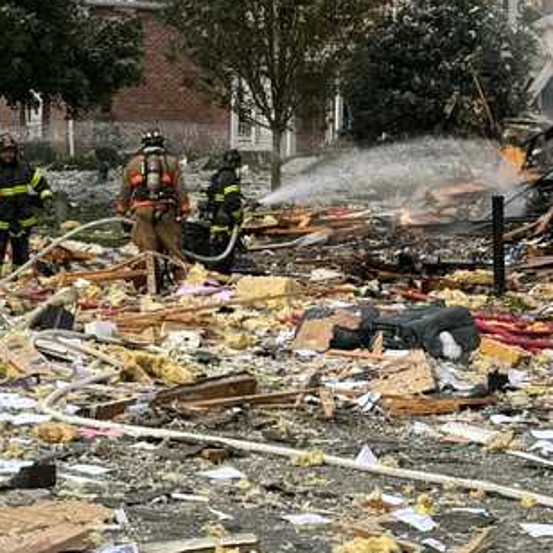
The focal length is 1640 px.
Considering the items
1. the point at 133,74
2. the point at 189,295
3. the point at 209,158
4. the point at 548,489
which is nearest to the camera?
the point at 548,489

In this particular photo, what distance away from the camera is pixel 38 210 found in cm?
1728

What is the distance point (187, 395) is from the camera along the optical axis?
10185mm

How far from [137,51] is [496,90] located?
284 inches

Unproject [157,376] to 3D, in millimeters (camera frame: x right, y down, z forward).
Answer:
(-808, 676, 11316)

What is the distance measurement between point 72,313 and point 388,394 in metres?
3.60

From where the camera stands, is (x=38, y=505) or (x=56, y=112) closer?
(x=38, y=505)

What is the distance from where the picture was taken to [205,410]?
33.1ft

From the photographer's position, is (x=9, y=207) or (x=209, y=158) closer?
(x=9, y=207)

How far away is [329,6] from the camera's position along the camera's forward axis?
28.7 m

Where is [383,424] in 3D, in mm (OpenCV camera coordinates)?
(674, 932, 10379)

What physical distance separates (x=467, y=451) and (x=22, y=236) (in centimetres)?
809

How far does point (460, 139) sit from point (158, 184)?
46.0ft

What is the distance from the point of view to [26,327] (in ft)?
41.0

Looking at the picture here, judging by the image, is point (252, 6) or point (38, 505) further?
point (252, 6)

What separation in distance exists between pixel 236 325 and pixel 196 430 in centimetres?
443

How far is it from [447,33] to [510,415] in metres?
21.2

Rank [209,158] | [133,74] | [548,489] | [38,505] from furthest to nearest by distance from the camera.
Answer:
1. [209,158]
2. [133,74]
3. [548,489]
4. [38,505]

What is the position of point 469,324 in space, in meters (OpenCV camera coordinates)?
(1.54, 0.38, 13.11)

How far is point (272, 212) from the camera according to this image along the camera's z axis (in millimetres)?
23801

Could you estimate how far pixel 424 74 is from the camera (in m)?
31.1

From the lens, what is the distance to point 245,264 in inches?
765

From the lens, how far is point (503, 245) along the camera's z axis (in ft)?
61.5
